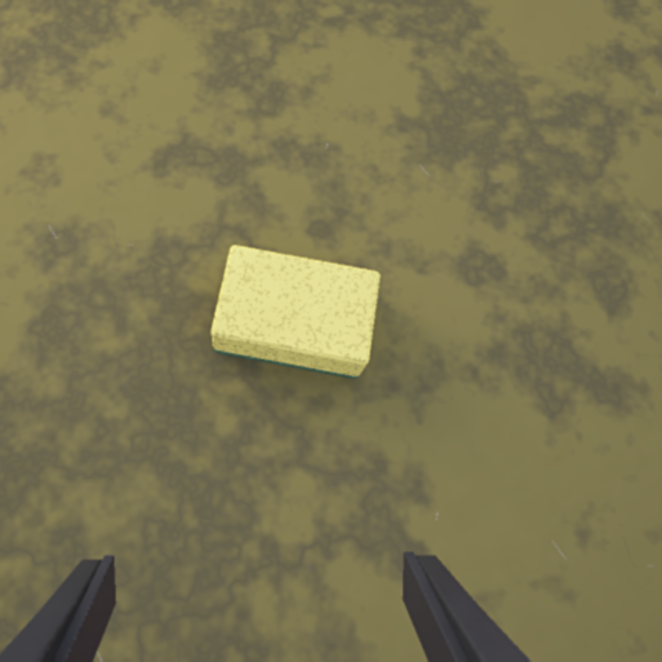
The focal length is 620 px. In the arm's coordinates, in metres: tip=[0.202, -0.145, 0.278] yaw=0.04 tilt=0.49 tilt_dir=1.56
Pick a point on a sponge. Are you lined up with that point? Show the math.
Sponge: at (295, 312)
Where the gripper would land: (246, 561)
Offset right in the picture ≈ 0.032 m
Offset up in the picture ≈ 0.152 m
Picture right, in the arm's axes = (cos(yaw), sin(yaw)) = (cos(0.04), sin(0.04)) = (0.999, 0.040)
Picture up, in the arm's axes = (-sin(yaw), cos(yaw)) = (-0.040, 0.999)
Move = offset right × picture right + offset up × picture up = 0.032 × (0.999, 0.040) + 0.152 × (-0.040, 0.999) = (0.026, 0.153) m
Target = tip + move = (0.202, -0.145) + (0.026, 0.153) = (0.228, 0.008) m
Distance to move = √(0.026² + 0.153²) = 0.155 m
Lined up (within 0.02 m)? 0.155 ≥ 0.02, so no
